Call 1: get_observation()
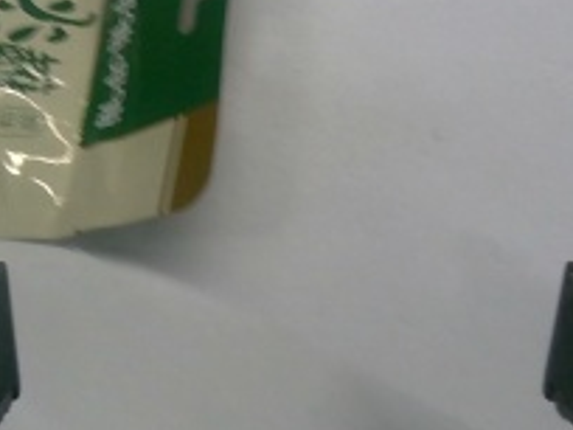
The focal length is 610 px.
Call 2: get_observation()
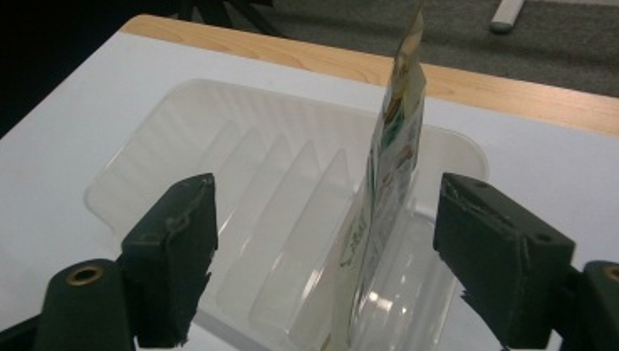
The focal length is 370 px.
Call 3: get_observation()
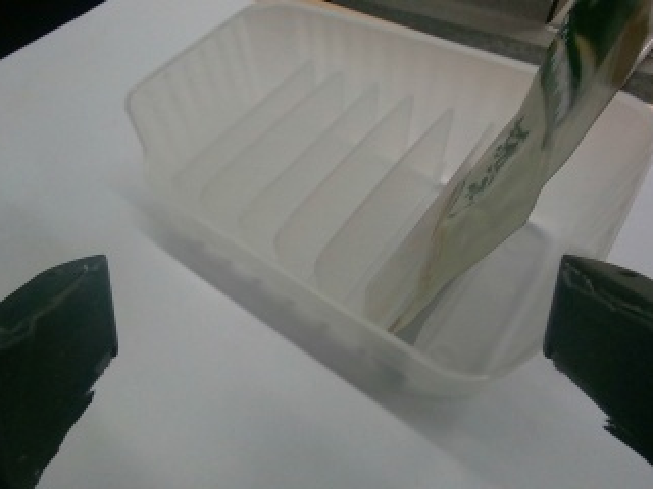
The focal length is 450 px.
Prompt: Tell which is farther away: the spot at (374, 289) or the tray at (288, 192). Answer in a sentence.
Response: The farther one is the tray at (288, 192).

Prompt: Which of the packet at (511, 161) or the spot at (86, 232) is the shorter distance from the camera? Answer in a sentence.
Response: The packet at (511, 161) sits closer.

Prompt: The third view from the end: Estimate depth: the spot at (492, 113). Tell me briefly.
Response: Close to 17.6 cm.

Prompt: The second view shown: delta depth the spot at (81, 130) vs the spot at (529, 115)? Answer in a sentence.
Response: It's 9.5 cm deeper.

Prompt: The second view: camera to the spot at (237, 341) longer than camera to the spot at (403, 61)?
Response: yes

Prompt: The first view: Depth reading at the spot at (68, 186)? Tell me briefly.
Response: Around 16.0 cm.

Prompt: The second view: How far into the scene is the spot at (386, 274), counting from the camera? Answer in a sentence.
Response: Its depth is about 26.4 cm.

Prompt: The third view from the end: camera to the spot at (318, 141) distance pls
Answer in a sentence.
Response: I'd estimate 17.1 cm.

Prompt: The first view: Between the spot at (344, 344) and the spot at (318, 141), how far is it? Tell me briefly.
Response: About 5.8 cm, straight-line.

